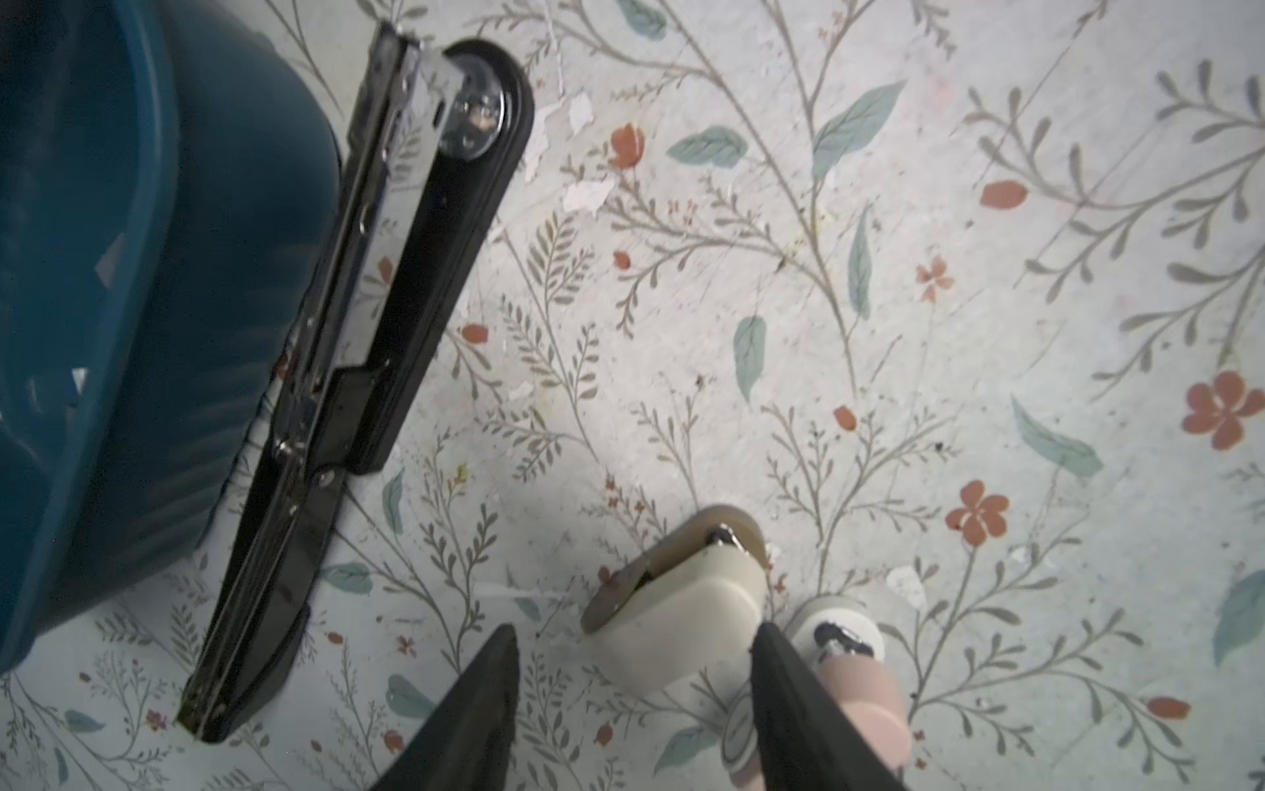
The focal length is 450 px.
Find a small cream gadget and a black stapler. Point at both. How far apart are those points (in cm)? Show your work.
Small cream gadget: pixel (684, 602), depth ≈ 12.2 cm
Black stapler: pixel (410, 274), depth ≈ 15.1 cm
Gap in the image plane ≈ 12.8 cm
Depth gap = 15.1 − 12.2 = 2.9 cm
Straight-line distance = √(gap in the image plane² + depth gap²) = √(12.8² + 2.9²) = 13.1 cm
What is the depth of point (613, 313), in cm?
15.2
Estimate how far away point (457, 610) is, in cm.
18.6
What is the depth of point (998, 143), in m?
0.122
